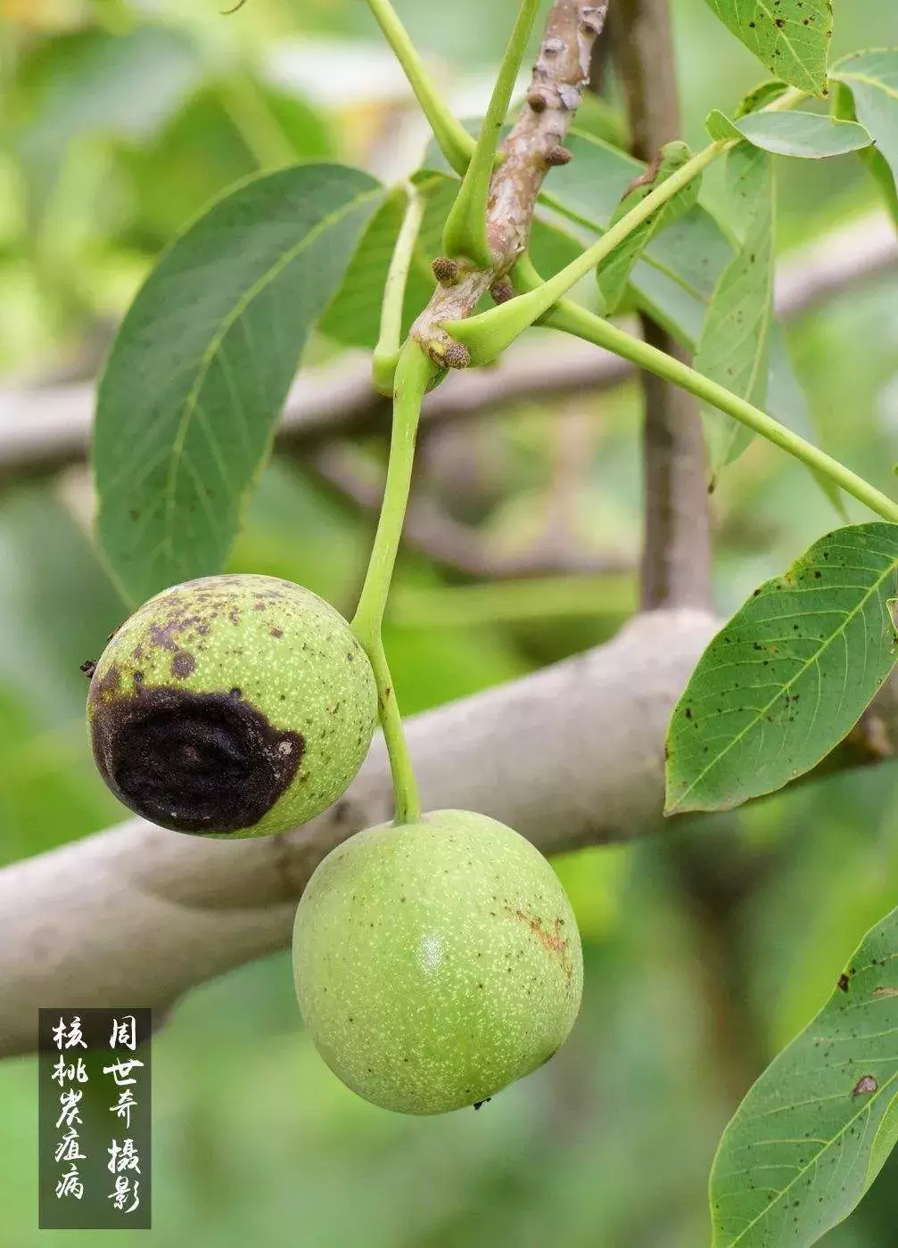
From this photo, how wide is the diseased walnut fruit at (436, 963)?
=> 4.5 cm.
What's the length of the vector from the green stem at (386, 564) to the leaf petiole at (549, 291)?
=> 4.7 cm.
How long is the green stem at (386, 564) please?
=> 6.8 cm.
